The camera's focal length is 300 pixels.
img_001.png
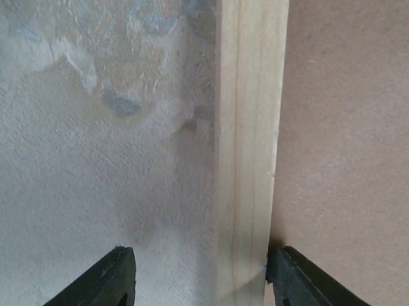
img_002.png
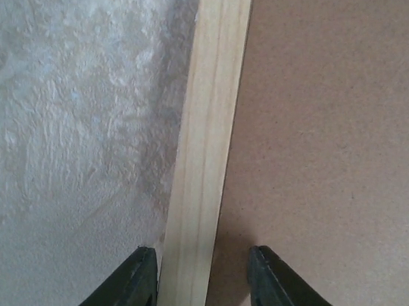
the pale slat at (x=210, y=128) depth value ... 89 mm
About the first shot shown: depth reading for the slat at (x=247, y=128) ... 79 mm
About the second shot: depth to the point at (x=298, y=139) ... 100 mm
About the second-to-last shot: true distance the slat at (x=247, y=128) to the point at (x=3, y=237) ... 90 mm
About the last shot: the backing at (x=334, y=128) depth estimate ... 100 mm
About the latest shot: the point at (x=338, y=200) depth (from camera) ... 100 mm
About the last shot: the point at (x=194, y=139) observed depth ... 89 mm
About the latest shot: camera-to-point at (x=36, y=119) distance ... 103 mm
